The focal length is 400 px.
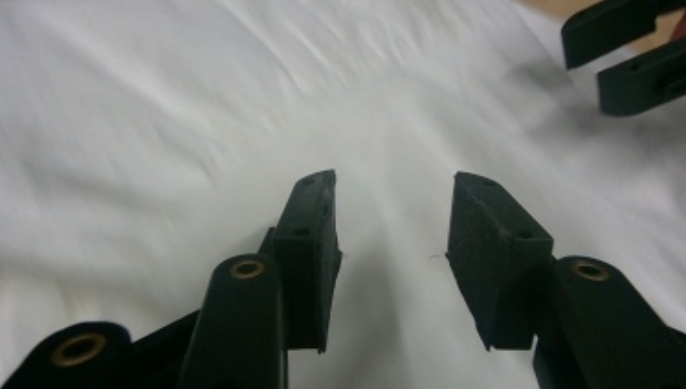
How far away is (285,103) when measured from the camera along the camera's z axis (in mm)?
244

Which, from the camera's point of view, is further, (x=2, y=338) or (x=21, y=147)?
(x=21, y=147)

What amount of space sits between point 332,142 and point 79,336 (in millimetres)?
177

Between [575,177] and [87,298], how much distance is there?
9.94 inches

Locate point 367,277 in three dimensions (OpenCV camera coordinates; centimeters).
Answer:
(1.1, 3.8, 18.0)

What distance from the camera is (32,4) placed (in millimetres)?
282

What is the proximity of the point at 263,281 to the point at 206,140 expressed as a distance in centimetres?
16.8

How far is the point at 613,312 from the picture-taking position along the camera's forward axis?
0.059 m

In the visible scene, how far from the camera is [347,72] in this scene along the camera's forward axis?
0.268 m

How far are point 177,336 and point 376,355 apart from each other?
4.32 inches

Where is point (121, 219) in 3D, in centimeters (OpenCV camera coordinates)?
(-10.2, 1.1, 18.7)

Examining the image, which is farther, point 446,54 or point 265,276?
point 446,54

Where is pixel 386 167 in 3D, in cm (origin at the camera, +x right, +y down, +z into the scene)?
(2.4, -1.5, 21.9)

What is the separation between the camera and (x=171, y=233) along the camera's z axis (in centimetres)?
18.5

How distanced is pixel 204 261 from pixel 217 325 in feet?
0.410

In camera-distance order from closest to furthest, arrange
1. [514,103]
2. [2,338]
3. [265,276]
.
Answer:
[265,276] → [2,338] → [514,103]

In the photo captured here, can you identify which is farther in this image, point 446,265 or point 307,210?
point 446,265

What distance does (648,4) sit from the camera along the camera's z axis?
0.179 meters

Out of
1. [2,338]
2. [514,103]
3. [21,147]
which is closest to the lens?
[2,338]

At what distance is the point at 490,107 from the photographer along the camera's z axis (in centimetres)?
25.8

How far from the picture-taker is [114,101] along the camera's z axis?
9.10 inches

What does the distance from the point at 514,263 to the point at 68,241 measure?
0.609ft

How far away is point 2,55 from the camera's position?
0.247 metres
